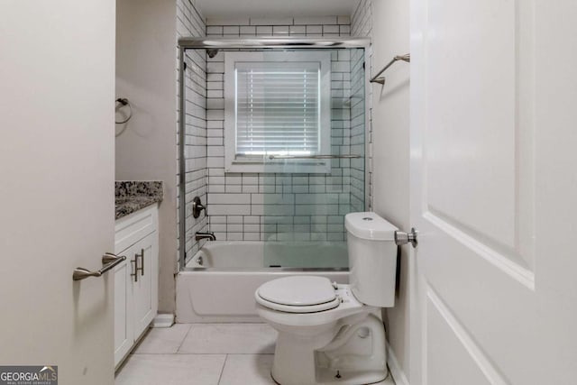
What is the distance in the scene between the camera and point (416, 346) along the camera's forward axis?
40.0 inches

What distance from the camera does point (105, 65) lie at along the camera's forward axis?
40.1 inches

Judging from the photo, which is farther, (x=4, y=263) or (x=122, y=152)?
(x=122, y=152)

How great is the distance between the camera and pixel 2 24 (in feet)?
2.15

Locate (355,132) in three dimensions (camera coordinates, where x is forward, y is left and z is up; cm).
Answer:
(257, -48, 43)

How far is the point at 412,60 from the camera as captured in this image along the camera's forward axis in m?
1.04

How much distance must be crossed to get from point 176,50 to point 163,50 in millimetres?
82

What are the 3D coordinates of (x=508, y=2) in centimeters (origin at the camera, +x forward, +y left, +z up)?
(53, -32, 28)

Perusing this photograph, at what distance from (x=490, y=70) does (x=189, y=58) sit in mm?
2449

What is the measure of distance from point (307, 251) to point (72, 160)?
1876 millimetres

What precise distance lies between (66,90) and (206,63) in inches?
99.5

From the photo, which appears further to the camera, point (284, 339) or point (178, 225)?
point (178, 225)

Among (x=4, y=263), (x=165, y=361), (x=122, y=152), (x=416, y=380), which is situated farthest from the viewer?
(x=122, y=152)

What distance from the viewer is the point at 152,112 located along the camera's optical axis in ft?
7.96

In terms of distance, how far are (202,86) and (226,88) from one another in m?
0.22

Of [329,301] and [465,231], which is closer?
[465,231]

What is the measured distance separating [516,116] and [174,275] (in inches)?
91.7

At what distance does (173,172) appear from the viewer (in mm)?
2432

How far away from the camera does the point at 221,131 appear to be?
326cm

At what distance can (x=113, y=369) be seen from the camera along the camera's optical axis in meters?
1.12

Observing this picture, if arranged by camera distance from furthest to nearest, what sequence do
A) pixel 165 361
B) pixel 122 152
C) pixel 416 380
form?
pixel 122 152
pixel 165 361
pixel 416 380

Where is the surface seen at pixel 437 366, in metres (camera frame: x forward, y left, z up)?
(0.83, -0.34, -0.40)

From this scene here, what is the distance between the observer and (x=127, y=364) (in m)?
1.97
